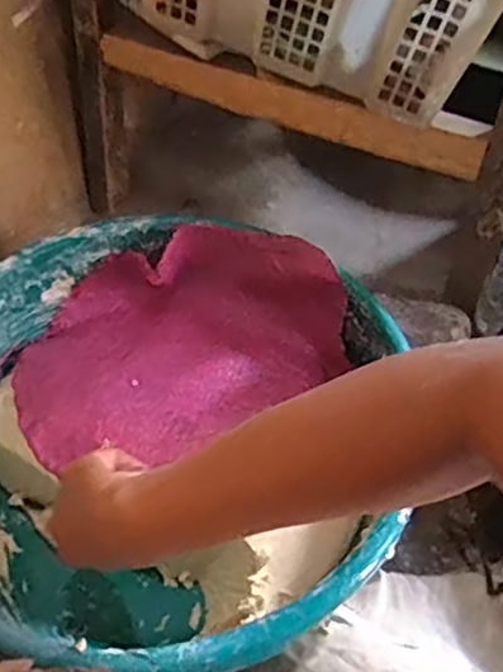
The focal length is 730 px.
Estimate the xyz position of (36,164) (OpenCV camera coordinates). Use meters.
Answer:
(-0.241, -0.193, 0.816)

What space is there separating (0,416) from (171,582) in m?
0.218

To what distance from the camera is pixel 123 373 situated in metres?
0.688

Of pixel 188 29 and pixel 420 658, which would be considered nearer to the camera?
pixel 420 658

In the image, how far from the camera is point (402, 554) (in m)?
0.702

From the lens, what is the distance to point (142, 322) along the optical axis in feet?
2.427

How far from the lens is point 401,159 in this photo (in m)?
0.748

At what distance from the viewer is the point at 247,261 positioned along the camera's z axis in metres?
0.731

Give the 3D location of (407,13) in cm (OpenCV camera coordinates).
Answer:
(13.1, -27.1, 59.7)

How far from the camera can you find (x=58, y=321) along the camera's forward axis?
0.751 m

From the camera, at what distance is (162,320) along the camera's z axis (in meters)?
0.747

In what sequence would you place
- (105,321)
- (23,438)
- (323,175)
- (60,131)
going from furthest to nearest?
1. (323,175)
2. (60,131)
3. (105,321)
4. (23,438)

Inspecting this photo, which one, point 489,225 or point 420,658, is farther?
point 489,225

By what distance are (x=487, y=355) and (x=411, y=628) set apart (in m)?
0.371

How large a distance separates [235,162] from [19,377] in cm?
51.4

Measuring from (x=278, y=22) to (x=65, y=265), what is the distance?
30.8 cm

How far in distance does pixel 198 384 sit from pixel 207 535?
274mm

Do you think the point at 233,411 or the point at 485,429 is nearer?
the point at 485,429

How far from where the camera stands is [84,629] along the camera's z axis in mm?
632

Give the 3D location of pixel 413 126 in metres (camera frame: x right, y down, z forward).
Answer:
(0.156, -0.202, 0.688)

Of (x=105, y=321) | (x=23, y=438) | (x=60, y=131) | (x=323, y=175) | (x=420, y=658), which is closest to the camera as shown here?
(x=420, y=658)

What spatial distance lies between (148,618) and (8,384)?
0.825 ft

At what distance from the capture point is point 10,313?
0.708 m
